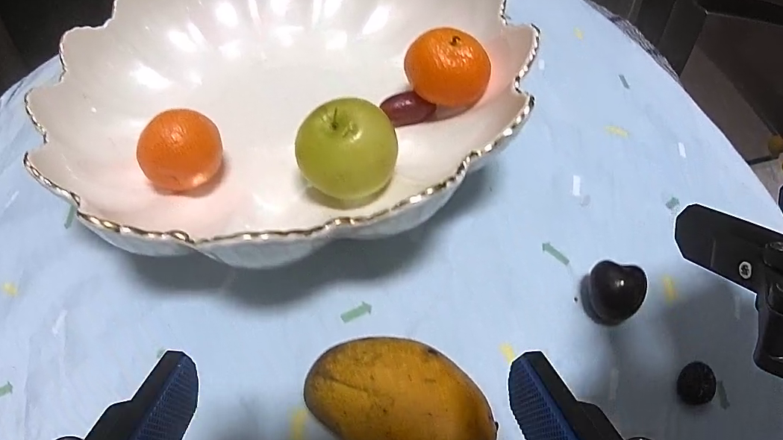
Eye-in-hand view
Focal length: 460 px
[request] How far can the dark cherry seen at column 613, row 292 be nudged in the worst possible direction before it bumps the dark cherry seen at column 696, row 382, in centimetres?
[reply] 4
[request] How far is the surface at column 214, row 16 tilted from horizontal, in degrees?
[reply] 44
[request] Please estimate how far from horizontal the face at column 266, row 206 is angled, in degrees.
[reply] 4
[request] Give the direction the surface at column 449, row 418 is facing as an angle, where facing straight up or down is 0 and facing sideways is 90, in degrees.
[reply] 8
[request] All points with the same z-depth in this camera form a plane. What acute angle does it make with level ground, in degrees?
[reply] 35
